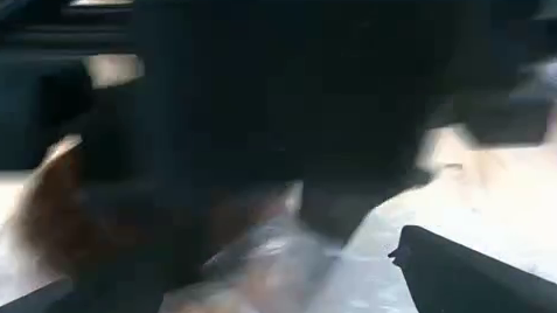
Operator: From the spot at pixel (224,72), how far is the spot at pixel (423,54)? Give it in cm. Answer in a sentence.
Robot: The segment joining the spot at pixel (224,72) and the spot at pixel (423,54) has a length of 3.2 cm.
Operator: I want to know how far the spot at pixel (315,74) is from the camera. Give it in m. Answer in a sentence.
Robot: From the viewpoint of this photo, the spot at pixel (315,74) is 0.064 m away.
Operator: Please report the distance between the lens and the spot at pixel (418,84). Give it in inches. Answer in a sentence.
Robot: The spot at pixel (418,84) is at a depth of 2.6 in.
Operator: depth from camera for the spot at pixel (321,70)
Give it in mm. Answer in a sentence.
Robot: The spot at pixel (321,70) lies at roughly 63 mm from the camera.
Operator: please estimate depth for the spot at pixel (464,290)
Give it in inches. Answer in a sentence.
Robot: The camera is separated from the spot at pixel (464,290) by 3.2 in.
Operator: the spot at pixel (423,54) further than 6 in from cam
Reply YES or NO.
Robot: NO
